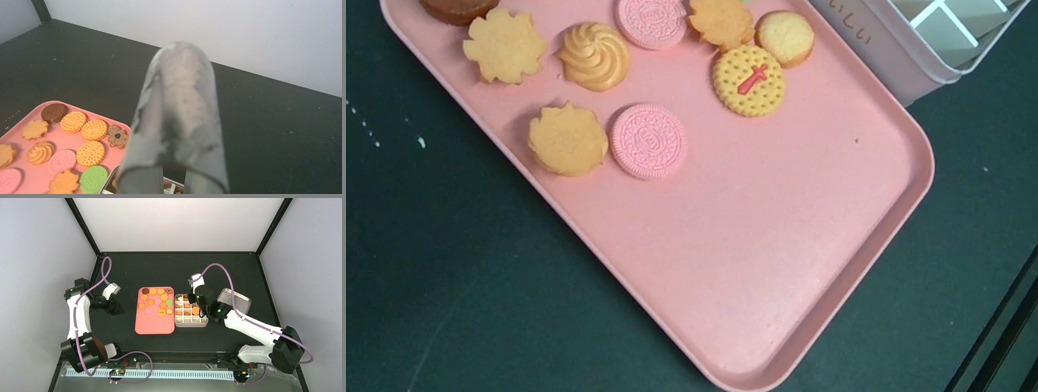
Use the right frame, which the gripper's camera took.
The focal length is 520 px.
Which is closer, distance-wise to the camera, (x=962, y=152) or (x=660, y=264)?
(x=660, y=264)

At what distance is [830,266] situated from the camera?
1.045 feet

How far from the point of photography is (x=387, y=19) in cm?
25.1

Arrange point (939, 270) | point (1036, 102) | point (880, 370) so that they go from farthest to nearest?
point (1036, 102) > point (939, 270) > point (880, 370)

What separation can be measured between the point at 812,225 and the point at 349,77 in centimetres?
26.9

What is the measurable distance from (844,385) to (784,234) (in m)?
0.09

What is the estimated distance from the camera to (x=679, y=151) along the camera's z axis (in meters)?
0.29

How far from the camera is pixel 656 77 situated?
307 millimetres

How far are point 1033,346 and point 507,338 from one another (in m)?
0.34

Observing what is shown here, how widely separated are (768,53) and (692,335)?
182 millimetres

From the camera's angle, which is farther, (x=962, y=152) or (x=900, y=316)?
(x=962, y=152)

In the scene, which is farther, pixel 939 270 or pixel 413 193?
pixel 939 270

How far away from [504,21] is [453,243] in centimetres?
12.1

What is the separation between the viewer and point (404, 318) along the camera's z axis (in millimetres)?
240

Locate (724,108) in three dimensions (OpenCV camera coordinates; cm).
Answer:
(2.0, -5.4, 31.8)

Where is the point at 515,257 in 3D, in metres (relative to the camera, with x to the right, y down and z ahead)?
(-0.090, 0.031, 0.261)

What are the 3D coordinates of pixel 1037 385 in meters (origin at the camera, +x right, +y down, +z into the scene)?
(0.224, 0.123, 0.349)

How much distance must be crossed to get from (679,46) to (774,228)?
125mm

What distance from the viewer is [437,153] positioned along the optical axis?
0.26m

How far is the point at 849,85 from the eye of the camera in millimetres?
354

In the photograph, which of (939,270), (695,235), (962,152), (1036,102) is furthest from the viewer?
(1036,102)

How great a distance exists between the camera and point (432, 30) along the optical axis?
266 mm

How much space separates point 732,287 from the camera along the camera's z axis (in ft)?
0.97
